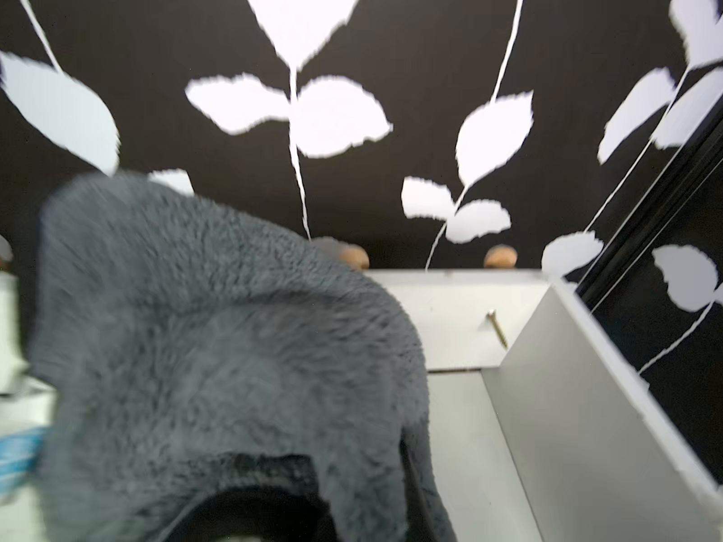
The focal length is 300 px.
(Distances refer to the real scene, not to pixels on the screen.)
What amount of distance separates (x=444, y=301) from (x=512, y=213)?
297 millimetres

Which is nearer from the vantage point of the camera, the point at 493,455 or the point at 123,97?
the point at 493,455

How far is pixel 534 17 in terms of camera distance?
274mm

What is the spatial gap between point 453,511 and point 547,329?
122 millimetres

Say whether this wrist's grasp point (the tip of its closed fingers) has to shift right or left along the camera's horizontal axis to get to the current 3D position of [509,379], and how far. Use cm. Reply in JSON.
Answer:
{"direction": "right", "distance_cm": 10.0}

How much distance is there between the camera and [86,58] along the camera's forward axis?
0.902 feet

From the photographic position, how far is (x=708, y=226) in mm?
362

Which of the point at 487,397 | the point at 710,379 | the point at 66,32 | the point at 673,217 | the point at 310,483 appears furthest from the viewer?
the point at 673,217

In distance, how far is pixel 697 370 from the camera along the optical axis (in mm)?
371

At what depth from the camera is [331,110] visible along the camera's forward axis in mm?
315

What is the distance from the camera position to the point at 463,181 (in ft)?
1.24

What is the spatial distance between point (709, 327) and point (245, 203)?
59.0cm

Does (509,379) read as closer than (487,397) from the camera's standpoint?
Yes

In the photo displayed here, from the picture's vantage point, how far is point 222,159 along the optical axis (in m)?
0.34

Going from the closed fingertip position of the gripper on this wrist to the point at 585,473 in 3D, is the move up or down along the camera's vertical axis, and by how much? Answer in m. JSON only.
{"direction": "down", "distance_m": 0.047}

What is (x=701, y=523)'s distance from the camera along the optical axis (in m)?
0.11

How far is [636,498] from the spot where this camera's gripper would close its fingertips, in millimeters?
127

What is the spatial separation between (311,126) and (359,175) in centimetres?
7.2

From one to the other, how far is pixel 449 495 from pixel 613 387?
0.12 meters

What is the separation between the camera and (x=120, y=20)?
26.0 cm

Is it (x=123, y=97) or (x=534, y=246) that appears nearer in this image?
(x=123, y=97)

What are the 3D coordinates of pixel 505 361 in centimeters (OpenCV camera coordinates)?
(10.7, 6.3, 22.1)

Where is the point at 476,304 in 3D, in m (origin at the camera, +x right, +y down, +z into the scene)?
(0.071, 0.019, 0.184)

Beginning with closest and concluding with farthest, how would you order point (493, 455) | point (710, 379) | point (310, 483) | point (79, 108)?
1. point (310, 483)
2. point (493, 455)
3. point (79, 108)
4. point (710, 379)

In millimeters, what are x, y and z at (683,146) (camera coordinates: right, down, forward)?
(399, -143, 365)

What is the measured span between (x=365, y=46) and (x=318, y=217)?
183 millimetres

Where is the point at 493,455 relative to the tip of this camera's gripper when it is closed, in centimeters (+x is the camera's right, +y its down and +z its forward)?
(8.7, 7.0, 11.9)
